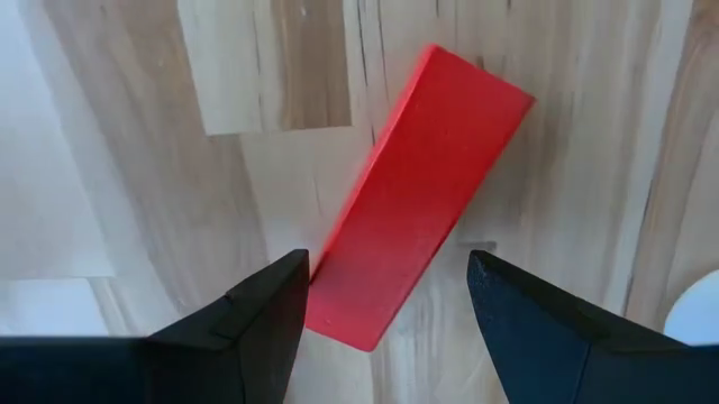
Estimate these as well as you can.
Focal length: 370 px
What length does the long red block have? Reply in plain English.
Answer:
It comes to about 3.3 inches.
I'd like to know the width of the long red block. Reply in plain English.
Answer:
roughly 1.1 inches
